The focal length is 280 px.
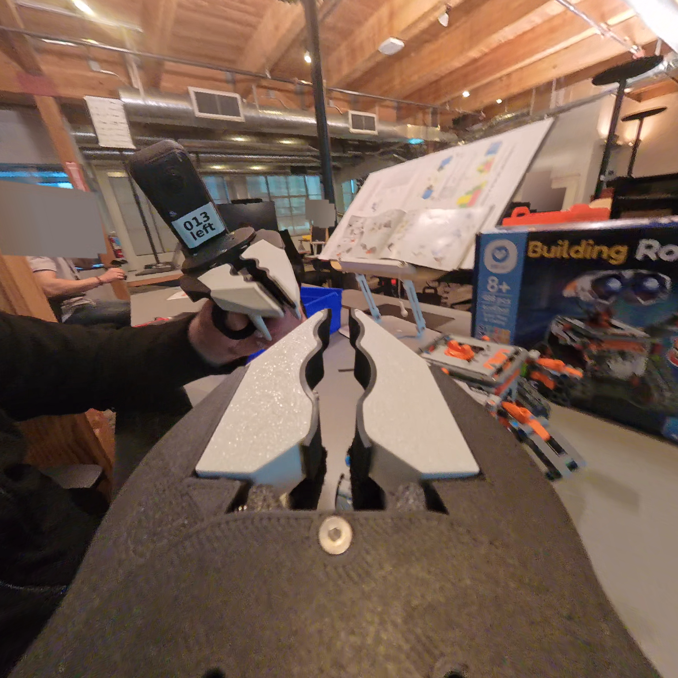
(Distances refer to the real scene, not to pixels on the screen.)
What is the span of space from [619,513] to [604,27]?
5.978 m

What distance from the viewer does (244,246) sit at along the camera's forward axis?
9.63 inches

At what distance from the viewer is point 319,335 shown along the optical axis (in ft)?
0.368

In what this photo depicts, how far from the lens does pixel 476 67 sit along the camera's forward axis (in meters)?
4.886

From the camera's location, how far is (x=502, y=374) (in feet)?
0.838

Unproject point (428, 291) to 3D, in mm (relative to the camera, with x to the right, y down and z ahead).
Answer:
(922, -486, 2931)

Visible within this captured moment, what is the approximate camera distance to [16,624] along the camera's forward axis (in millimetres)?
190

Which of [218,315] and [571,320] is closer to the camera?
[218,315]

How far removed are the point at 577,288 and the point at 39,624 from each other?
1.840 ft

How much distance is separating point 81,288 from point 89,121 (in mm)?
4579

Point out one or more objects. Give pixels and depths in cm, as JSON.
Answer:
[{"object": "blue bin", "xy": [319, 301], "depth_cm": 63.2}, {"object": "propped booklet", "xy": [422, 205], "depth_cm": 56.5}, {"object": "counter", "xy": [605, 495], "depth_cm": 26.0}, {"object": "orange-and-grey brick model", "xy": [495, 370], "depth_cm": 26.3}, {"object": "boxed kit", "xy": [587, 311], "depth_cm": 32.4}]

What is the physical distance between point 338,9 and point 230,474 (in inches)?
209.66

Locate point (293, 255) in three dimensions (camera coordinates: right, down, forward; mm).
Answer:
(-464, -861, 2933)

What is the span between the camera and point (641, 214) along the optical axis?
0.971 metres

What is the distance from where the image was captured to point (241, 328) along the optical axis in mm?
248

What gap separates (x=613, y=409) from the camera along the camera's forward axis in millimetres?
336

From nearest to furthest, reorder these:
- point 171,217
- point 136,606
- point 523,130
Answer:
point 136,606
point 171,217
point 523,130

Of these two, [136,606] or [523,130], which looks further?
[523,130]
